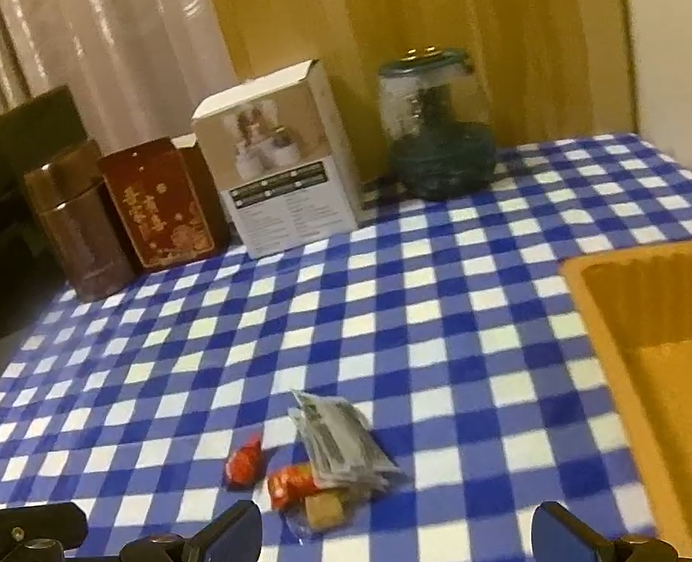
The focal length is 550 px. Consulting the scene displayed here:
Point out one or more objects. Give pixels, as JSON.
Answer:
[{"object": "orange tray", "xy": [608, 324]}]

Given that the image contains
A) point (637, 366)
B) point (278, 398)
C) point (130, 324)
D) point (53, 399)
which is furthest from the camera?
point (130, 324)

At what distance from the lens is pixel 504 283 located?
46.4 cm

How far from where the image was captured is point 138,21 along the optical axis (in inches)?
55.70

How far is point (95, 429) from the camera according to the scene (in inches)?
17.94

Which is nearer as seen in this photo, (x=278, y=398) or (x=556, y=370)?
(x=556, y=370)

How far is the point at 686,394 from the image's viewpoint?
0.299m

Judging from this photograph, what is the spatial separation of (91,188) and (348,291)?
37.3cm

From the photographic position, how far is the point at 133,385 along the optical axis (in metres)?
0.496

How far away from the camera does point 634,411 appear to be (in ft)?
0.743

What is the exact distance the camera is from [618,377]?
247 millimetres

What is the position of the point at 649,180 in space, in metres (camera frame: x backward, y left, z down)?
(-0.559, -0.337, -0.126)

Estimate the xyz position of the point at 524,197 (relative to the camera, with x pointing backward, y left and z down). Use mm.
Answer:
(-593, -195, -97)

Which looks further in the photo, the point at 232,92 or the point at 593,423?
the point at 232,92

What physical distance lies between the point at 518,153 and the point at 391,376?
437mm

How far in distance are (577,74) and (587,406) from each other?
523 mm

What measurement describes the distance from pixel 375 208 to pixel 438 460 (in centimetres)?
40.3

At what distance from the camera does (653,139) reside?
0.656 m
